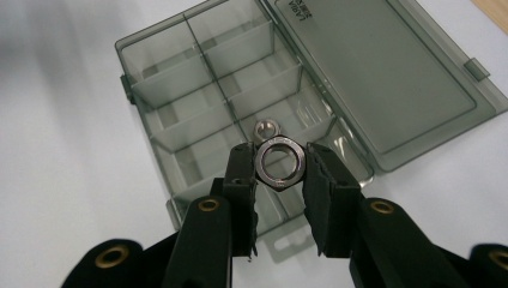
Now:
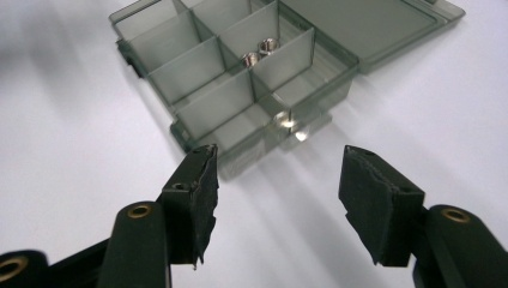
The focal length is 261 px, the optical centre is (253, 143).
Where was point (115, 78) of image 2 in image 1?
[119, 104]
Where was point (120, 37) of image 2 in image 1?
[124, 72]
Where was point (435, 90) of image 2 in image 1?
[452, 196]
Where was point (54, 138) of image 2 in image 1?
[54, 164]
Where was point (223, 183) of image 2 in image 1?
hidden
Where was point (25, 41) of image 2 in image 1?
[29, 33]
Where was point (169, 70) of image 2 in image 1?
[174, 130]
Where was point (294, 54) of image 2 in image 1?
[310, 133]
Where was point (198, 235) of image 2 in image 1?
on the gripper
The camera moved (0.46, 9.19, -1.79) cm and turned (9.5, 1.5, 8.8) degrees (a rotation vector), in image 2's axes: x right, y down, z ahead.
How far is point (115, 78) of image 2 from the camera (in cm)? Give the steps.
Match in image 1: (119, 104)
Lens distortion: small
Without the rotation = (119, 104) rotated by (-9.5, -1.5, -8.8) degrees = (110, 169)
Disparity in y = 169 − 78 = 91 px
Pixels from centre = 169 − 143 = 26 px
Depth = (focal length × move down − pixels from centre × move ahead) ÷ disparity = (261 × 9.19 − 26 × (-1.79)) ÷ 91 = (2398.59 − (-46.54)) ÷ 91 = 2445.13 ÷ 91 = 26.9 cm
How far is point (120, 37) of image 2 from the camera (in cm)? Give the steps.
Match in image 1: (124, 72)
Lens distortion: small
Without the rotation = (124, 72) rotated by (-9.5, -1.5, -8.8) degrees = (113, 137)
Disparity in y = 137 − 37 = 100 px
Pixels from centre = 137 − 143 = -6 px
Depth = (focal length × move down − pixels from centre × move ahead) ÷ disparity = (261 × 9.19 − (-6) × (-1.79)) ÷ 100 = (2398.59 − 10.74) ÷ 100 = 2387.85 ÷ 100 = 23.9 cm
